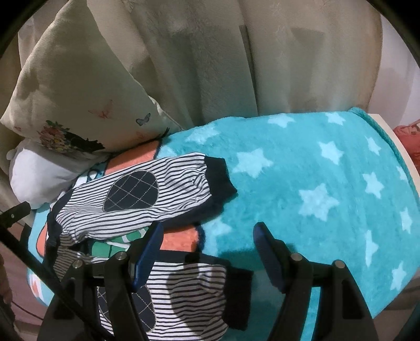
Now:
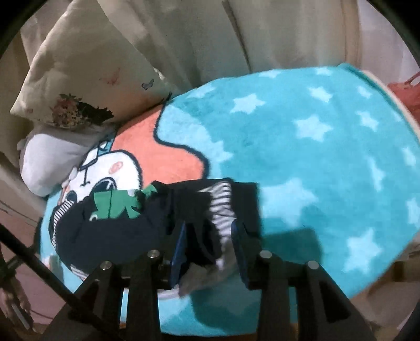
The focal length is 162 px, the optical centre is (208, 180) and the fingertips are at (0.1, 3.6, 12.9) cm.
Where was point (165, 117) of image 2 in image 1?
[160, 161]
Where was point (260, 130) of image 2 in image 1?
[263, 199]
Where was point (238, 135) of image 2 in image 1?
[239, 205]
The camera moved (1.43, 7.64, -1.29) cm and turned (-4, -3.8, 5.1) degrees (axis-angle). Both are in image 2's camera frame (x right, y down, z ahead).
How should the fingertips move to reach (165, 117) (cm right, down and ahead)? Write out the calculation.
Match in image 1: (160, 161)
Lens distortion: too large to triangulate
Depth ≈ 28.7 cm
Right of the camera ≈ -8.2 cm
Down from the camera ≈ -12.2 cm
From the fingertips = (right, down, depth) − fingertips = (-8.2, -12.2, 28.7) − (0.1, 3.6, 12.9) = (-8.3, -15.8, 15.8) cm
Between the fingers? no
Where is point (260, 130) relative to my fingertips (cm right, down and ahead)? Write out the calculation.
Match in image 1: (263, 199)
Lens distortion: too large to triangulate
Depth ≈ 21.4 cm
Right of the camera ≈ 7.4 cm
Down from the camera ≈ -7.2 cm
From the fingertips = (right, down, depth) − fingertips = (7.4, -7.2, 21.4) − (0.1, 3.6, 12.9) = (7.3, -10.8, 8.5) cm
Between the fingers? no
